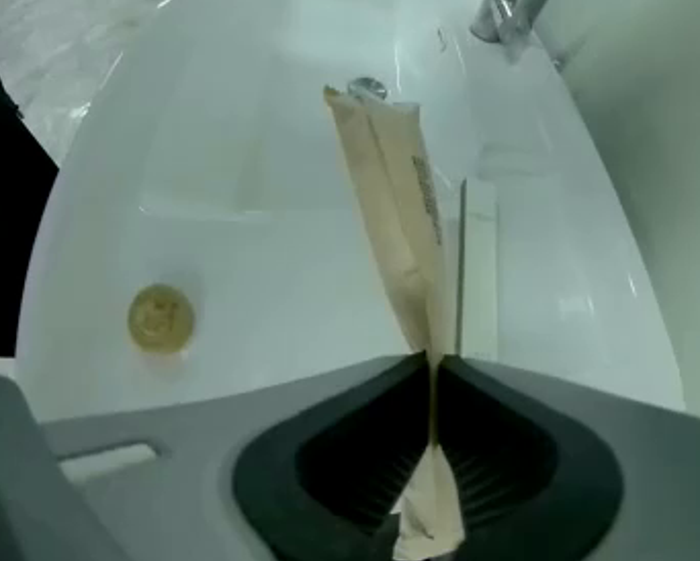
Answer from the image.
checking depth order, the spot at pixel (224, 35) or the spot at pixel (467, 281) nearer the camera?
The spot at pixel (467, 281)
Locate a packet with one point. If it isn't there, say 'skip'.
(389, 211)
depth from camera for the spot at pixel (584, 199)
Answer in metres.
0.240 meters
